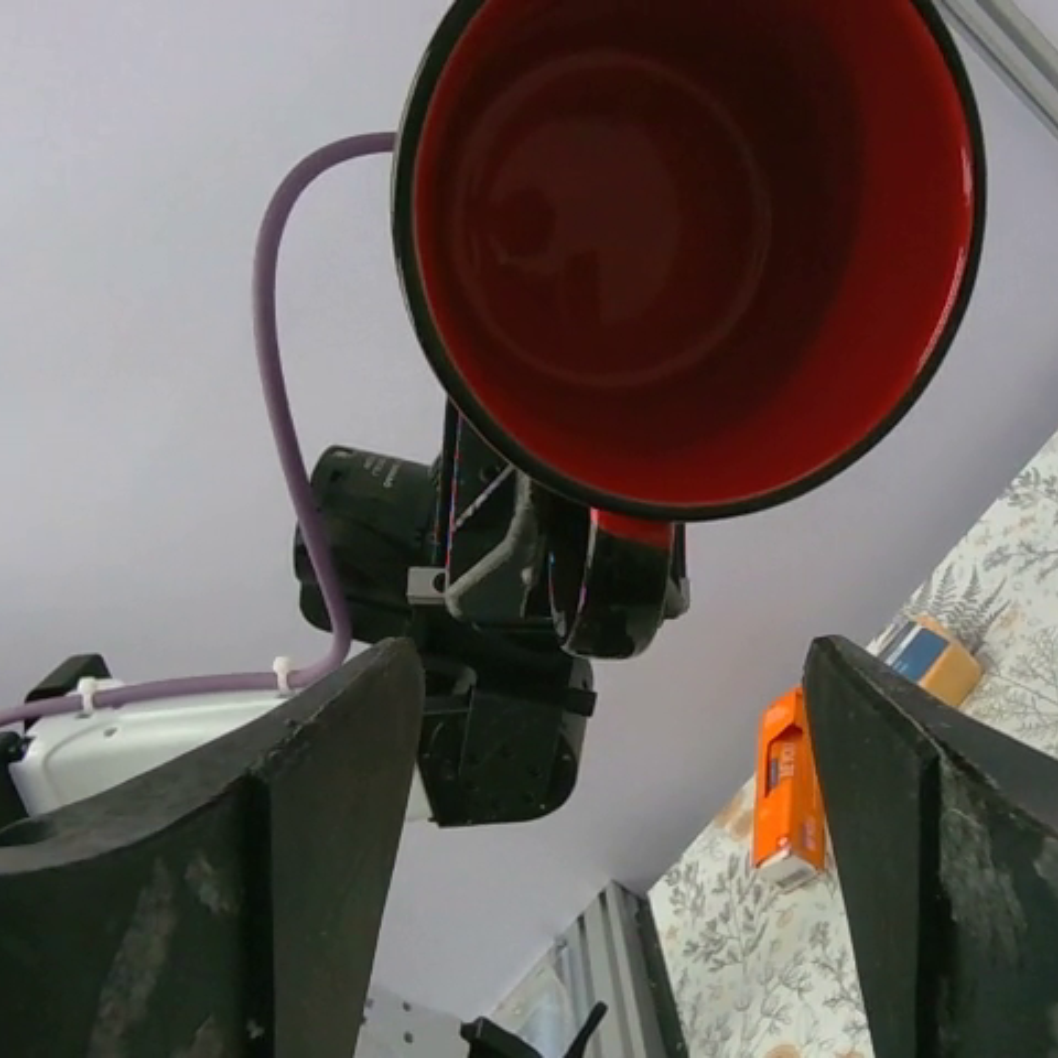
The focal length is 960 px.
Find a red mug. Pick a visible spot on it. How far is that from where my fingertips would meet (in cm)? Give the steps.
Where the fingertips would meet: at (612, 657), depth ≈ 14.9 cm
Red mug: at (688, 166), depth ≈ 19.0 cm
Ahead = object depth − fingertip depth = 19.0 − 14.9 = 4.1 cm
Right of the fingertips ≈ 1.5 cm
Down from the fingertips ≈ -9.3 cm
Straight-line distance = √(ahead² + right² + down²) = √(4.1² + 1.5² + (-9.3)²) = 10.3 cm
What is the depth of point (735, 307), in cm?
19.7
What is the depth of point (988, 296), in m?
0.767
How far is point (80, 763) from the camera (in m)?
0.395
